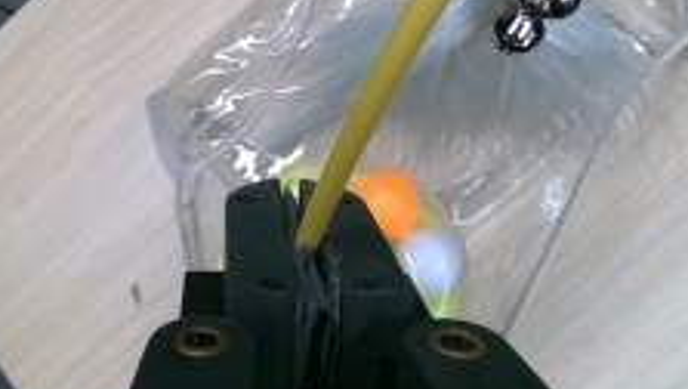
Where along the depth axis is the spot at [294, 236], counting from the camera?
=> ~4.4 inches
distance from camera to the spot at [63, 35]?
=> ~17.9 inches
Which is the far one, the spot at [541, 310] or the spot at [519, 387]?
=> the spot at [541, 310]
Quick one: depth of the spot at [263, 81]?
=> ~17.5 inches
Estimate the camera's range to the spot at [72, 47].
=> ~17.9 inches
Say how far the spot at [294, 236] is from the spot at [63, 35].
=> ~16.3 inches
